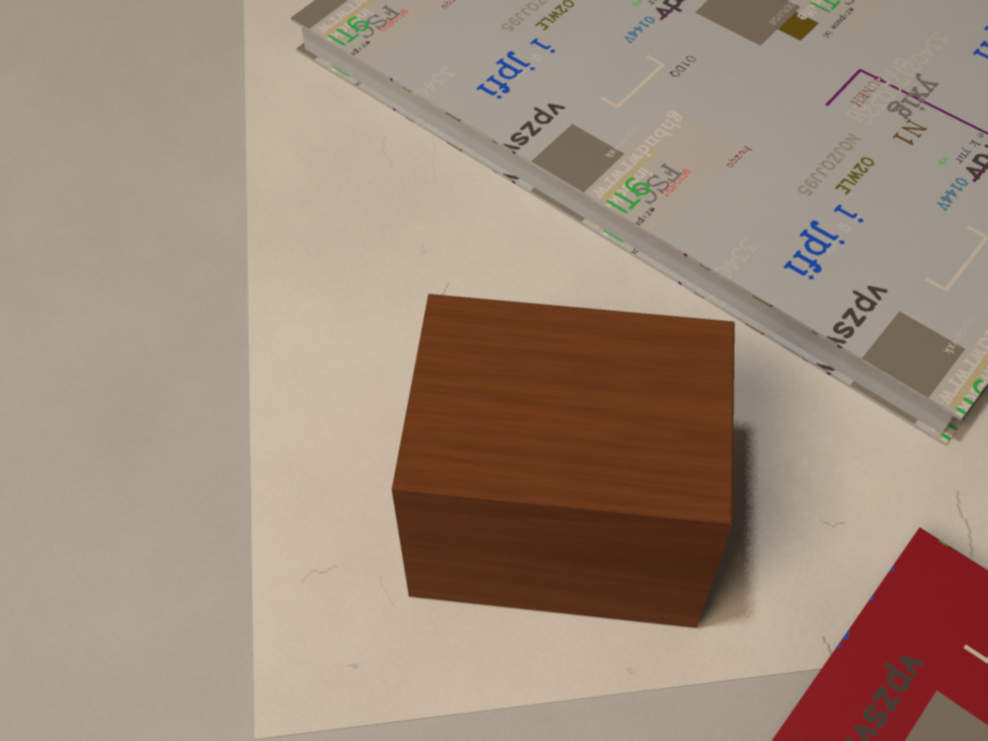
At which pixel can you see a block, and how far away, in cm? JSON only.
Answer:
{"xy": [567, 459], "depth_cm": 20.7}

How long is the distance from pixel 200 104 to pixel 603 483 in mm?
174

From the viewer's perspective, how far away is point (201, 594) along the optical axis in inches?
9.58

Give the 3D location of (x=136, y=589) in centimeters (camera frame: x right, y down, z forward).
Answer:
(-7.2, 4.4, 24.4)

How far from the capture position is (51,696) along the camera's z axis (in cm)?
23.2

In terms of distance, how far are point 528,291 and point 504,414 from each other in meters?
0.077

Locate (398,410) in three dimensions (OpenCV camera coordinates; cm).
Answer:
(-2.1, 0.9, 26.7)

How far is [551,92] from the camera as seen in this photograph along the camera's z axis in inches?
12.01

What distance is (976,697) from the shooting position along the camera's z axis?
0.216 m

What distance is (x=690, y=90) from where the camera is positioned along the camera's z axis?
1.001 feet

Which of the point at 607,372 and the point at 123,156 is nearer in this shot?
the point at 607,372

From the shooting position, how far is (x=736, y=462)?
10.19 inches

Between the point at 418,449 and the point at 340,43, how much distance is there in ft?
0.485

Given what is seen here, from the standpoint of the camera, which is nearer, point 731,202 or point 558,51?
point 731,202

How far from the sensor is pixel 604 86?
1.004 ft

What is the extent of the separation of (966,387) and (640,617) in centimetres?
8.5

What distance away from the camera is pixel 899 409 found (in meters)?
0.265

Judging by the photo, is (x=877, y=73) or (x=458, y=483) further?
(x=877, y=73)
